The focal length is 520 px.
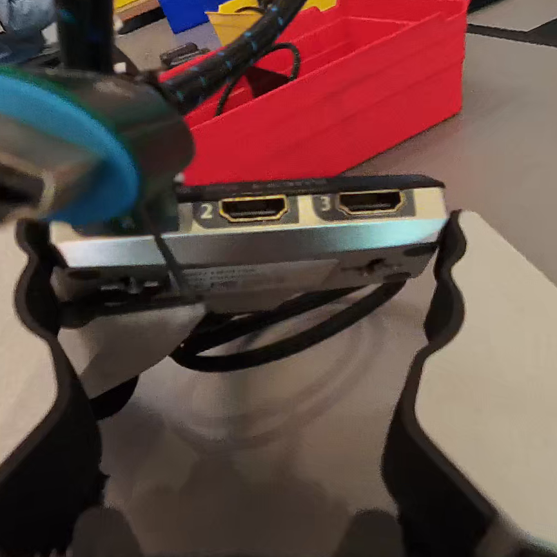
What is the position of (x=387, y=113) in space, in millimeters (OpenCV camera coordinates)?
(96, -150, 461)

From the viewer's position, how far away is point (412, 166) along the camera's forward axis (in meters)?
0.455

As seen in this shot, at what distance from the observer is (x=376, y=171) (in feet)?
1.525

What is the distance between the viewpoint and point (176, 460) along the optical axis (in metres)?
0.287

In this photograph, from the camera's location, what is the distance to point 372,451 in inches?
10.28

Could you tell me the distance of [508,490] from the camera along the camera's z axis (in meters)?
0.067

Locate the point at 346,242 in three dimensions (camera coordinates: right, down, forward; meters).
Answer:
(0.015, -0.009, 0.119)

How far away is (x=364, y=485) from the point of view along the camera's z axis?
9.81 inches

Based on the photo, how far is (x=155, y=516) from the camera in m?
0.265

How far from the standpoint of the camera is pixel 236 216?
11.5 centimetres

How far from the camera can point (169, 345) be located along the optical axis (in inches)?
5.27

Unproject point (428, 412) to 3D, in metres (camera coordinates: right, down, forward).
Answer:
(0.021, 0.018, 0.076)
